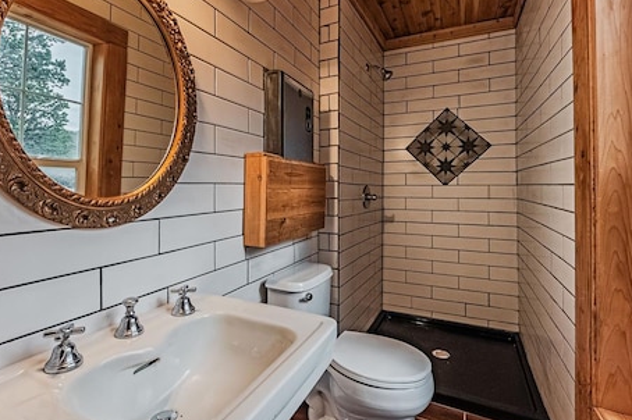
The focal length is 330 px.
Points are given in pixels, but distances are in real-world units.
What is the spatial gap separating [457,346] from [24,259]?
8.25ft

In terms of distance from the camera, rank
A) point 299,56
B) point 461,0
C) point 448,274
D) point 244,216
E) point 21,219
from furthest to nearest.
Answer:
point 448,274 → point 461,0 → point 299,56 → point 244,216 → point 21,219

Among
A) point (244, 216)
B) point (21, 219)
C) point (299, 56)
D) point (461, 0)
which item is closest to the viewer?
point (21, 219)

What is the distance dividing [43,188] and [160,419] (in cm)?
59

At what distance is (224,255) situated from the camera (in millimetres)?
1284

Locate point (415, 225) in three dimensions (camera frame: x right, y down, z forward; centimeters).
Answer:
(82, 12, 282)

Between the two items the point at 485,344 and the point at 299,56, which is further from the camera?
the point at 485,344

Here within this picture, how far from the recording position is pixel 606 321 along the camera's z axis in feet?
3.41

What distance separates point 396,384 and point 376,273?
55.7 inches

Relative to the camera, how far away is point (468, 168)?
2657mm

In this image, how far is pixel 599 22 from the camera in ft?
3.33

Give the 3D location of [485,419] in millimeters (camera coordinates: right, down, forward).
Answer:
(843, 1046, 1783)

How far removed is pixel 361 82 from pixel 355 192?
0.80 meters

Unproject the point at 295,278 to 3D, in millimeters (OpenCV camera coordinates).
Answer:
(-100, 316, 1578)

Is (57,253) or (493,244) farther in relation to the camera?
(493,244)

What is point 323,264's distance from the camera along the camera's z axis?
186 centimetres

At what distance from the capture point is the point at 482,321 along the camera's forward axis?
2643 millimetres

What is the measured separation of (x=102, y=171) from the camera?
32.2 inches

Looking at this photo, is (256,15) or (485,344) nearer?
(256,15)

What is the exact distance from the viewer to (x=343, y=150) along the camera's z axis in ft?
6.80

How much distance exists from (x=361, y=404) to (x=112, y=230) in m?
1.17

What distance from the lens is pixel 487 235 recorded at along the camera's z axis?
2615 millimetres

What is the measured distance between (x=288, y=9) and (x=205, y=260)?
1354 mm
